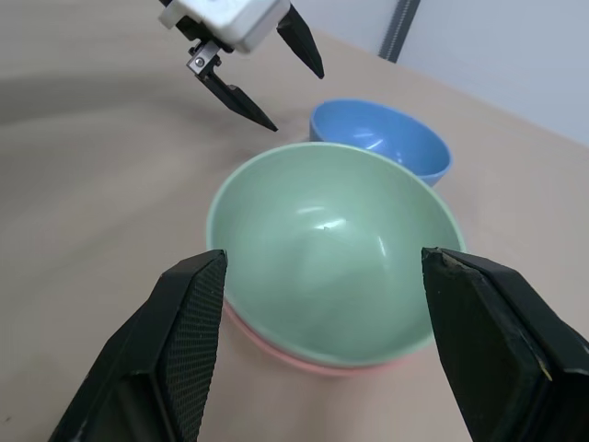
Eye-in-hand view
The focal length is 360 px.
the surface at column 317, row 167 z-depth: 23.7 cm.
pixel of the green bowl: column 330, row 238
the surface at column 229, row 181 z distance from camera: 20.0 cm.
